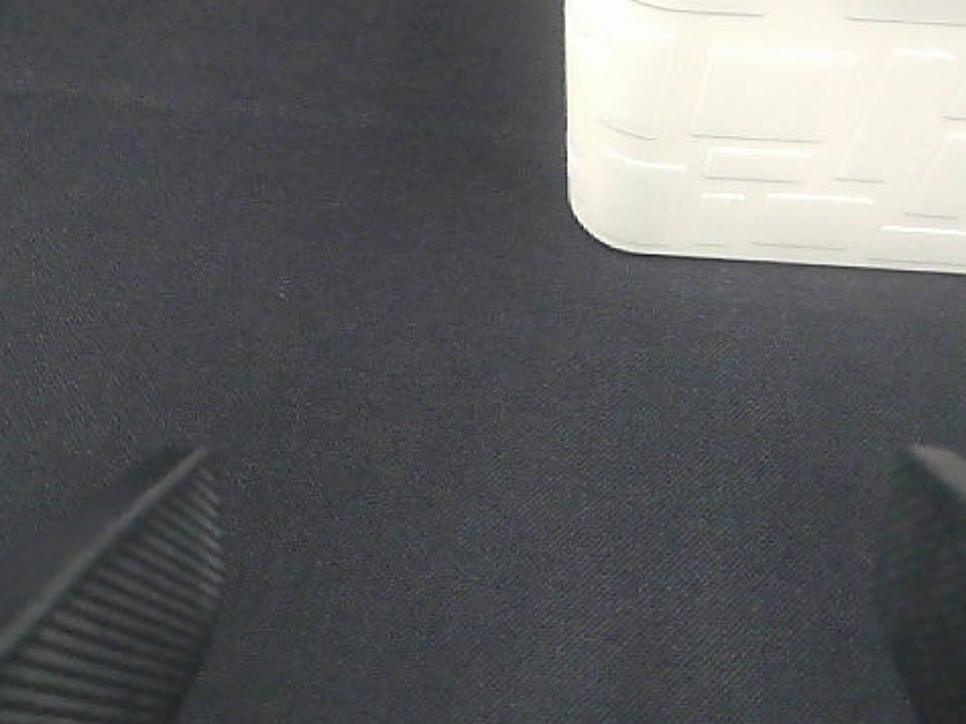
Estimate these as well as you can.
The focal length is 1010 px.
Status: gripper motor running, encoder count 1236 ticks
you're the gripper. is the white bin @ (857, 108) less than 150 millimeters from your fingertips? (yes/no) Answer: No
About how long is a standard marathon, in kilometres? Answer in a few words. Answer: About 42 kilometres
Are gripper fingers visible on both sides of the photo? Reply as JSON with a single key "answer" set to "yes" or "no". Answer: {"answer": "yes"}
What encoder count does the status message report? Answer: 1236 ticks
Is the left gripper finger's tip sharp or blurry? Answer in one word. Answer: Blurry
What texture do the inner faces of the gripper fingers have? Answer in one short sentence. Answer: They are covered in parallel ridges.
